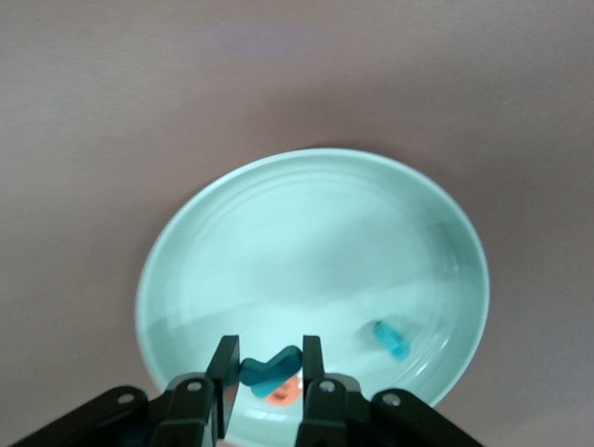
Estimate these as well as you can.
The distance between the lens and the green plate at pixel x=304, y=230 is 0.217m.
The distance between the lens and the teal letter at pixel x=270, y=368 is 0.147m.
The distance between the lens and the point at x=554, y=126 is 0.212m.
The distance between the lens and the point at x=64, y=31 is 0.178m.
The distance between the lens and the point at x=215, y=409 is 0.122m.
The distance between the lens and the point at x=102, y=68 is 0.185m.
